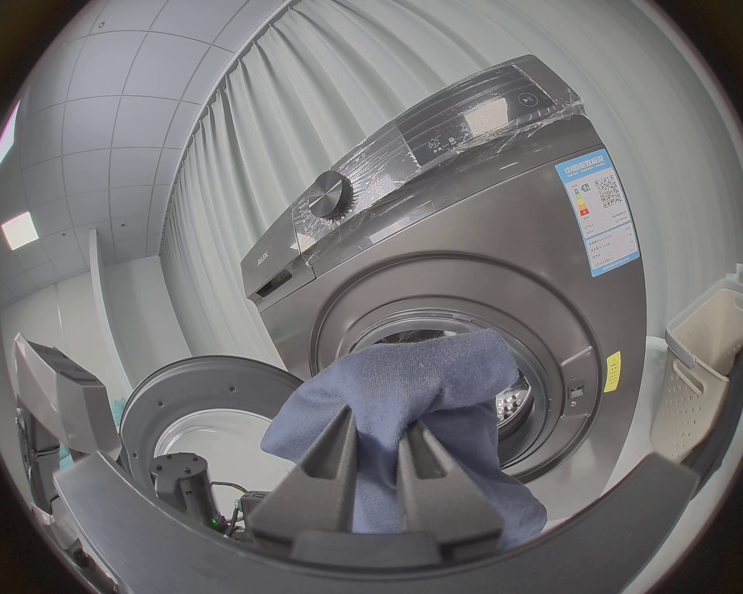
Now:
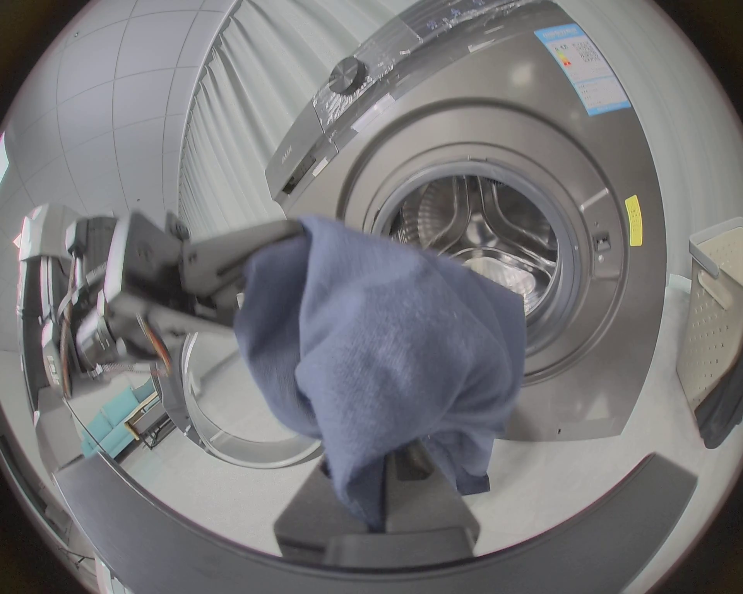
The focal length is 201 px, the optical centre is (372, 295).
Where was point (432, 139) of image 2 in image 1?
[415, 287]
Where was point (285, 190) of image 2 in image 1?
[259, 293]
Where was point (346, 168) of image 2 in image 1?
[323, 296]
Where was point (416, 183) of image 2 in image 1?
[395, 329]
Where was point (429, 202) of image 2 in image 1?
hidden
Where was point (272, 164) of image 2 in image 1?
[247, 262]
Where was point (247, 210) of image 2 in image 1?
[226, 266]
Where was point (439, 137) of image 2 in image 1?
[423, 287]
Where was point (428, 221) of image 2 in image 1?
hidden
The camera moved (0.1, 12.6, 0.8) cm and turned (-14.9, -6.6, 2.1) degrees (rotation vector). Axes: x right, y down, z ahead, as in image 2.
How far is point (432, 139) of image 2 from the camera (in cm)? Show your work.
Same point in image 1: (415, 287)
Lens distortion: too large to triangulate
Depth by eye ≈ 20.7 cm
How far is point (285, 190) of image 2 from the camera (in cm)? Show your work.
Same point in image 1: (259, 293)
Lens distortion: too large to triangulate
Depth by eye ≈ 37.2 cm
